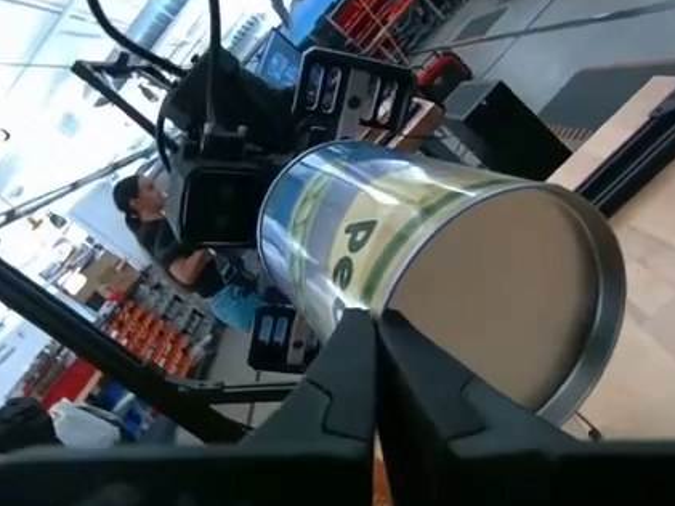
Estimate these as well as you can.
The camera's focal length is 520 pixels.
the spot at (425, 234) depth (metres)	0.1
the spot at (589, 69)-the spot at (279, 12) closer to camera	spot at (589, 69)
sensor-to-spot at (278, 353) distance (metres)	0.3
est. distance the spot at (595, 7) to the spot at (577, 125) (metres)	1.4
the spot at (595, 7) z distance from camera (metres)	3.3
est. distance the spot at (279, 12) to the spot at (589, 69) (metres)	2.8
